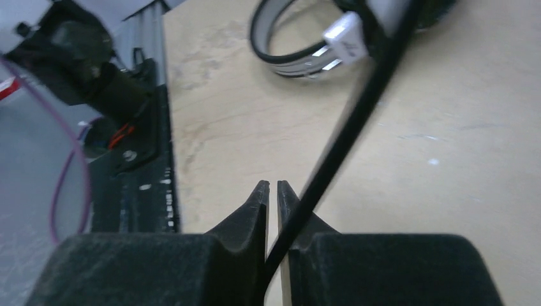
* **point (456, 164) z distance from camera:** 8.1 inches
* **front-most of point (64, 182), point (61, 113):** point (64, 182)
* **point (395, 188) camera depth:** 8.5 inches
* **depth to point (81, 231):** 12.7 inches
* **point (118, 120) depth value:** 14.3 inches
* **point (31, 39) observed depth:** 9.8 inches
